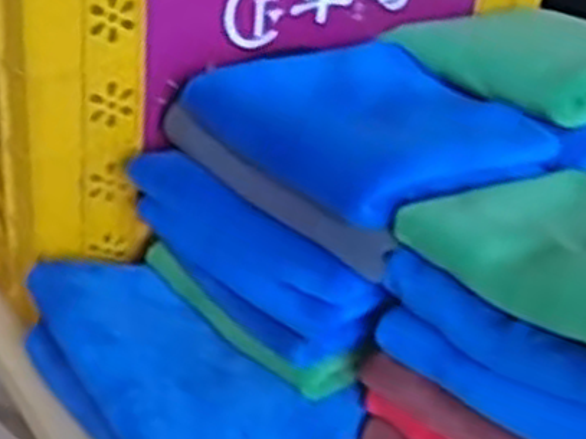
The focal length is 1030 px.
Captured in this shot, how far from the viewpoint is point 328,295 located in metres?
0.583

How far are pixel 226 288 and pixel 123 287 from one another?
7.6cm

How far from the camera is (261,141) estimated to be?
58.8 cm

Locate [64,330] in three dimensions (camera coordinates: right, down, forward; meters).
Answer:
(-0.141, 0.069, 0.627)

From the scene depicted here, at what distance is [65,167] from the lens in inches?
26.06

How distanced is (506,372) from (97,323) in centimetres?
24.7

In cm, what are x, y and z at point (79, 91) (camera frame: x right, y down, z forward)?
(-13.3, -8.0, 63.6)

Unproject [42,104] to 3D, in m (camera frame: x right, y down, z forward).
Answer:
(-0.154, -0.071, 0.628)

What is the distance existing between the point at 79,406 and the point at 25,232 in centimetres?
13.6

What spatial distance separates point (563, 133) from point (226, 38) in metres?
0.223

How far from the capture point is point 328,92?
25.25 inches

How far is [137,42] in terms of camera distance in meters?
0.640

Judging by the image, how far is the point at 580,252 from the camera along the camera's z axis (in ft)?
1.631

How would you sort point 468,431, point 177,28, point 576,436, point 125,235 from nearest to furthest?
point 576,436, point 468,431, point 177,28, point 125,235

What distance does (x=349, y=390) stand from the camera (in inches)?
24.91

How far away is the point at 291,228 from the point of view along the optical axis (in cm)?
59.4

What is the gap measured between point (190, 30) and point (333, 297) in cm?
20.1

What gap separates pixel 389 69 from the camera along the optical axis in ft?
2.199

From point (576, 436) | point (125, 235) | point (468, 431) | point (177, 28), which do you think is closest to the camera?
point (576, 436)

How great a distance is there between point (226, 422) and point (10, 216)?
8.83 inches

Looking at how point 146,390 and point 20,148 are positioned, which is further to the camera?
point 20,148

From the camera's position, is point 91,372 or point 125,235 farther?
point 125,235

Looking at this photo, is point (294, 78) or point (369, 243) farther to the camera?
point (294, 78)
